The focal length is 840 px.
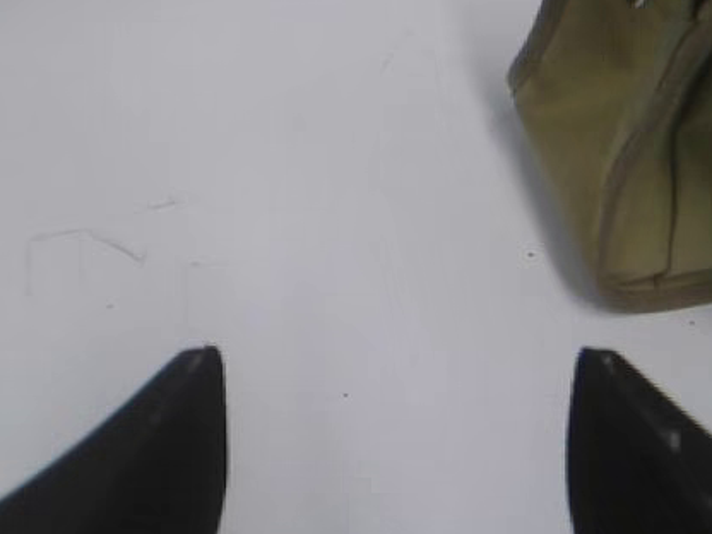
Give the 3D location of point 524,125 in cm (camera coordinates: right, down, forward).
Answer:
(9.4, -7.8, 46.0)

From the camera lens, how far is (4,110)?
0.492 metres

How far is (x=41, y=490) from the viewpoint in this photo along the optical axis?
0.084 metres

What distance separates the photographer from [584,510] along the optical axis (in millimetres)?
114

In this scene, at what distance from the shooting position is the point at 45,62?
20.37 inches

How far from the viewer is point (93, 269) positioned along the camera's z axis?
42.6 cm

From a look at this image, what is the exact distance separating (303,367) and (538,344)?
111 mm

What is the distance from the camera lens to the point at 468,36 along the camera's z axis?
1.761ft

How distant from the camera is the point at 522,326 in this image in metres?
0.408

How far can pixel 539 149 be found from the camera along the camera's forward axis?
452 mm

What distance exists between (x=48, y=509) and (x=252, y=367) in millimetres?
316

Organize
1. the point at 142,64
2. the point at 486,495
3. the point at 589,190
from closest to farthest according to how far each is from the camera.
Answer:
the point at 486,495 < the point at 589,190 < the point at 142,64

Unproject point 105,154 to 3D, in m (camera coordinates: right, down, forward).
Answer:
(-0.140, -0.063, 0.473)

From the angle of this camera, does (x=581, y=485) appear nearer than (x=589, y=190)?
Yes

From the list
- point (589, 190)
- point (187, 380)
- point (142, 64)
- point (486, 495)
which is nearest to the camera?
point (187, 380)

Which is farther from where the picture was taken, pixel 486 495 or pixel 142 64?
pixel 142 64

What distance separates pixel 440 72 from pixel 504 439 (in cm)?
24.1

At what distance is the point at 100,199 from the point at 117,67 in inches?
4.22

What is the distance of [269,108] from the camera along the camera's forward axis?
0.496 metres

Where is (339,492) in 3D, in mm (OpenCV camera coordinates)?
(-7, 93, 362)

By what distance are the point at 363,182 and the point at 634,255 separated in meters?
0.151
